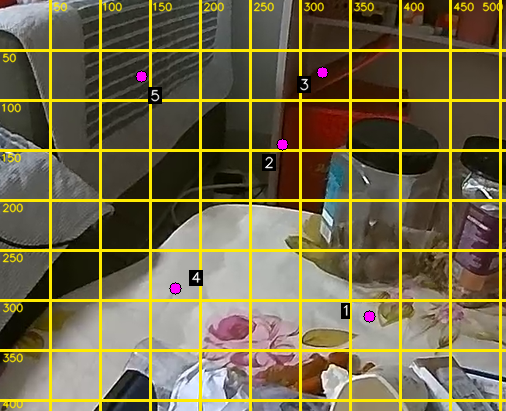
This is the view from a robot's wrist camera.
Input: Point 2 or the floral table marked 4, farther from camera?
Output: point 2
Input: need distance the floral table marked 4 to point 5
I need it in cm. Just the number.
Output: 43
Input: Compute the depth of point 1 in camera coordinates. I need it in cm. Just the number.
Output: 45
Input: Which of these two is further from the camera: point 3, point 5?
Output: point 3
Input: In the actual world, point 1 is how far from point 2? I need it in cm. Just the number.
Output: 62
